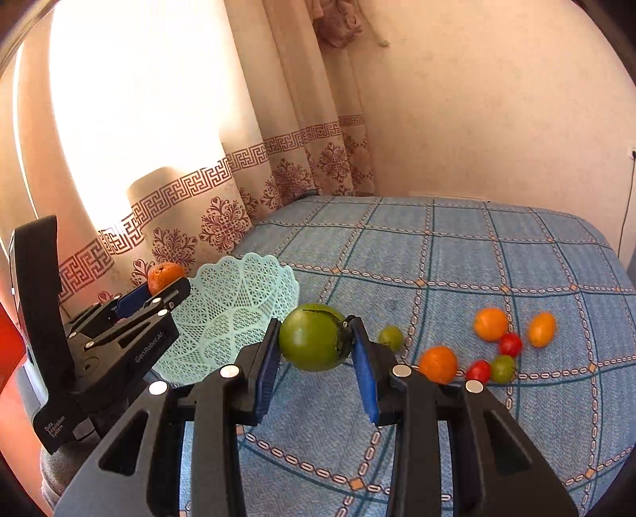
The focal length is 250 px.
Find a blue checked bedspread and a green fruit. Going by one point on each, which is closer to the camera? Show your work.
Blue checked bedspread: pixel (457, 255), depth ~ 33.7 cm
Green fruit: pixel (311, 337), depth ~ 9.8 cm
Comparison: 9.8 < 33.7
Closer: green fruit
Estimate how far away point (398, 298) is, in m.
0.306
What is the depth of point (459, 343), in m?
0.228
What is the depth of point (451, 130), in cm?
83.1
